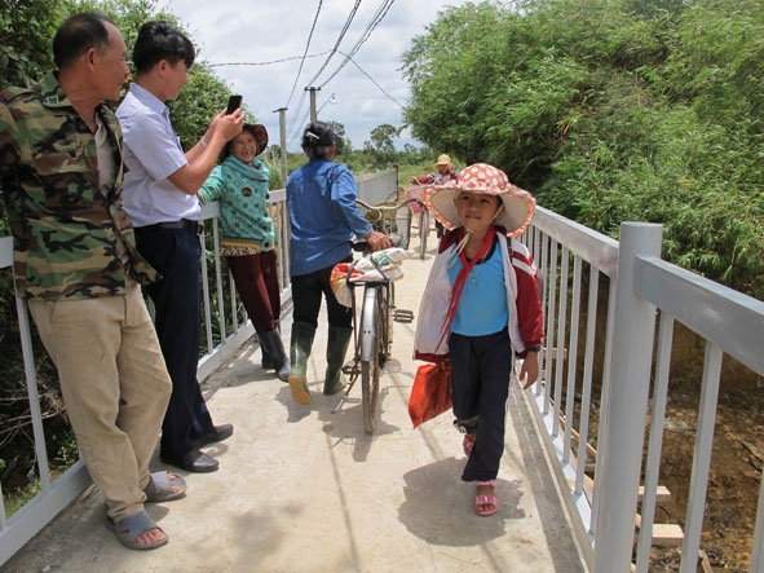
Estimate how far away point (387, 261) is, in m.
3.428
